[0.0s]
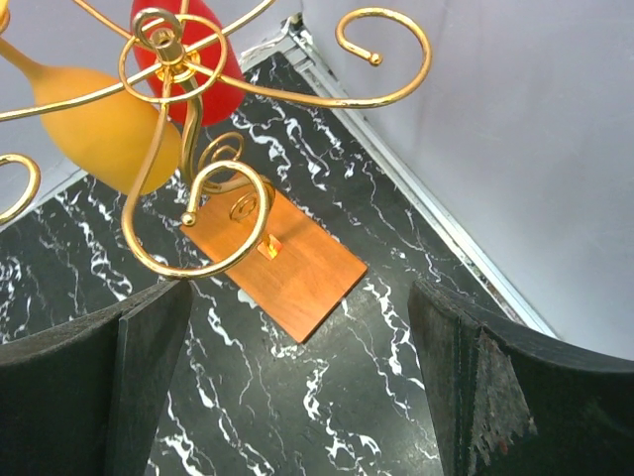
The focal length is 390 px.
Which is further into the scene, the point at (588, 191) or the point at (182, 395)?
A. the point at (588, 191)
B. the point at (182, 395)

B

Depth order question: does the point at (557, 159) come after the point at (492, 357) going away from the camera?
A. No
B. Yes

B

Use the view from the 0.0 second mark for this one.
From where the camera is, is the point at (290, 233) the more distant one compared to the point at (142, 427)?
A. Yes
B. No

A

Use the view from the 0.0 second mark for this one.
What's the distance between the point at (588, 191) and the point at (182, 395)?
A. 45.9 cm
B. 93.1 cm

A

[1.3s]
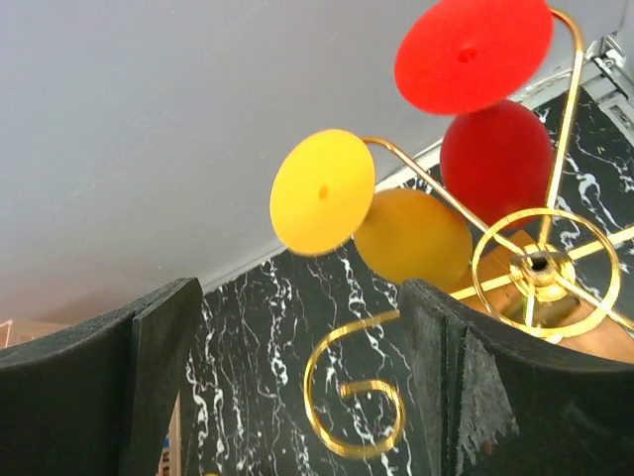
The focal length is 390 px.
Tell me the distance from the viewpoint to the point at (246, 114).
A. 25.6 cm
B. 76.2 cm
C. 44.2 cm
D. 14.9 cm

C

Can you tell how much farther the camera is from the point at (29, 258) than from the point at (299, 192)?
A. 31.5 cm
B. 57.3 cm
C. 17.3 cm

A

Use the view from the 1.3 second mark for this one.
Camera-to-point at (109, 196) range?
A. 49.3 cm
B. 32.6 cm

A

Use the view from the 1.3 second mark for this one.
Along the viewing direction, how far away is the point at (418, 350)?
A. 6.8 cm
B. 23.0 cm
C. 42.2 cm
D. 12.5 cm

D

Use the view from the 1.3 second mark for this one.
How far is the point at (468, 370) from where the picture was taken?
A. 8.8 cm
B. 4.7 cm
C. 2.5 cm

A

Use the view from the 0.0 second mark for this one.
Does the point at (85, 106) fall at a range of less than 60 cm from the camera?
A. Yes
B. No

A

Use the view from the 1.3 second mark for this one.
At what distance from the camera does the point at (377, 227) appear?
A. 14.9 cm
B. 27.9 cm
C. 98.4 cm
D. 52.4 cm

B

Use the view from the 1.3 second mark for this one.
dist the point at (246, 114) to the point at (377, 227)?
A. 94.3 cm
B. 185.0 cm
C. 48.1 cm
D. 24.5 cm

D

